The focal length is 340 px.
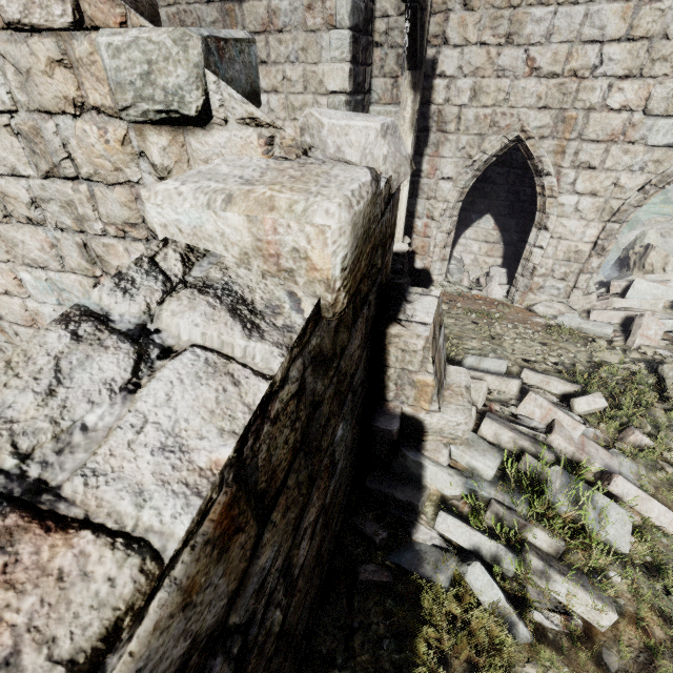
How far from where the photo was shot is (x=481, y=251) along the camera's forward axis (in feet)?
34.2

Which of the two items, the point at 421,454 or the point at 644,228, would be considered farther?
the point at 644,228

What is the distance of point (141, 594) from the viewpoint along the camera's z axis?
61cm

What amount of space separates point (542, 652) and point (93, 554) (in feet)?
11.2

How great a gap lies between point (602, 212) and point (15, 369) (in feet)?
26.1

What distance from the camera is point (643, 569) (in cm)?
291

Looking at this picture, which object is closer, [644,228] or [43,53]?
[43,53]

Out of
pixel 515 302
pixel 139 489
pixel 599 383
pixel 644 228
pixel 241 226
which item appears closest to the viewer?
pixel 139 489

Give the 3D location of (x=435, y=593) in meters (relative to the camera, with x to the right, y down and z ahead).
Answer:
(0.81, 2.09, 2.73)

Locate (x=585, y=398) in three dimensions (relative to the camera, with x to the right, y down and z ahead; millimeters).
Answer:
(3057, 756, 4137)

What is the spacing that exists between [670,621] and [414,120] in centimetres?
644

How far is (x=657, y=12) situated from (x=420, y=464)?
678 cm

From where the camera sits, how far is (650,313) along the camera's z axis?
20.5 feet

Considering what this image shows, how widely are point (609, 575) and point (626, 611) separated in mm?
240

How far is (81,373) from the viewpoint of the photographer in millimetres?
857

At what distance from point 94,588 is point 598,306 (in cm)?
841

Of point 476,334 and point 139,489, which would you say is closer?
point 139,489

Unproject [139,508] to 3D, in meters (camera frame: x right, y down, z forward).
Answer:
(-0.41, 0.36, 0.69)

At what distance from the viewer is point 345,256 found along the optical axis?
1201 mm

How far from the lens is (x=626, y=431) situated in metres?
3.92

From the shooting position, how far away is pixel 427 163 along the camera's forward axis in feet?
22.3

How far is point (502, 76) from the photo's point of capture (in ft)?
18.4

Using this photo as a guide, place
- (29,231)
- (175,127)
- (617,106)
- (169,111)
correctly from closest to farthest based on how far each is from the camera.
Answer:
1. (169,111)
2. (175,127)
3. (29,231)
4. (617,106)
